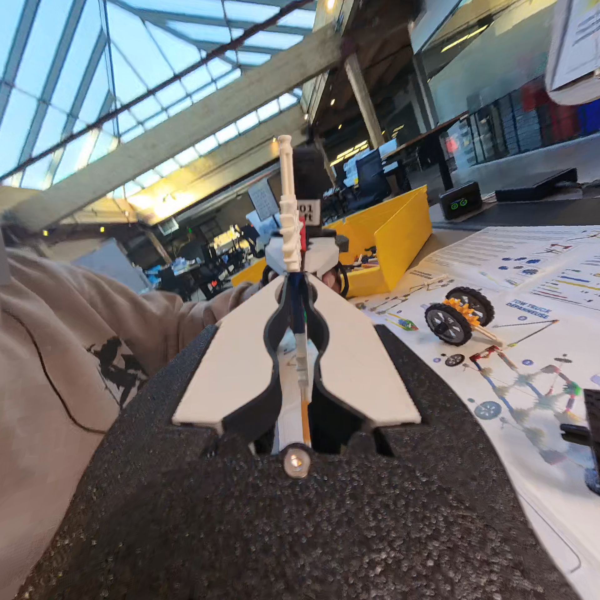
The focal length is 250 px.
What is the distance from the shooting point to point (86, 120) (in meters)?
4.80

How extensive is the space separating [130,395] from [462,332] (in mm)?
366

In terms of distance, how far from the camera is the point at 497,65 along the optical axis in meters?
3.74

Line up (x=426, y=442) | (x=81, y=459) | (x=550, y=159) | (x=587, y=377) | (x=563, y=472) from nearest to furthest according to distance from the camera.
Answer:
(x=426, y=442), (x=563, y=472), (x=587, y=377), (x=81, y=459), (x=550, y=159)

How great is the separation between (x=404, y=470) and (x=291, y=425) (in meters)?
0.23

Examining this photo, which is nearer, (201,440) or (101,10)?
(201,440)

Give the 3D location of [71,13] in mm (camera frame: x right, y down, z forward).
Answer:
(-3437, -4305, 3780)

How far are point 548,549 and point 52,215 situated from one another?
6.75 m

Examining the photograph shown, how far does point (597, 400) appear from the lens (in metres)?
0.12

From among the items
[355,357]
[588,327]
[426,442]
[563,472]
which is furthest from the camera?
[588,327]

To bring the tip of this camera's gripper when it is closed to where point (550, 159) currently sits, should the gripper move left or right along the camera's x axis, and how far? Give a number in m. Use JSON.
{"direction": "right", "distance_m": 3.087}

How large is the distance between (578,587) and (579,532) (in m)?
0.02

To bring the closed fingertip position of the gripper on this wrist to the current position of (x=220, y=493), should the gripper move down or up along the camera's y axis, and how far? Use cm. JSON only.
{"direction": "down", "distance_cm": 5.1}

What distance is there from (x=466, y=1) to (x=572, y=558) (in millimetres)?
6262

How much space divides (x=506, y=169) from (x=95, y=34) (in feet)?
22.67

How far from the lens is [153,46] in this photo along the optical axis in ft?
14.90

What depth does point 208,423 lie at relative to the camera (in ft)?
0.21

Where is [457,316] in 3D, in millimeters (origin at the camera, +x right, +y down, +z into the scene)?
(140, 15, 223)

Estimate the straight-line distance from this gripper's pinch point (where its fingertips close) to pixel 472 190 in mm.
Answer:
595

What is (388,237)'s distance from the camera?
0.39m

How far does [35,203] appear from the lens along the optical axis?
4.58 meters

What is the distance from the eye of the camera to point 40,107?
4274 millimetres

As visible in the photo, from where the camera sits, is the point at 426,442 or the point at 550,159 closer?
the point at 426,442

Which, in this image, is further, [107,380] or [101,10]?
[101,10]

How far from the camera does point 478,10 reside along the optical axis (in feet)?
11.96

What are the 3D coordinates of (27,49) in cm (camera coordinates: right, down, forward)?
(-399.5, -367.4, 369.3)

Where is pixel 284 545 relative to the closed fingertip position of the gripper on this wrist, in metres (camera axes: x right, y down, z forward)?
(-0.002, 0.055, -0.112)
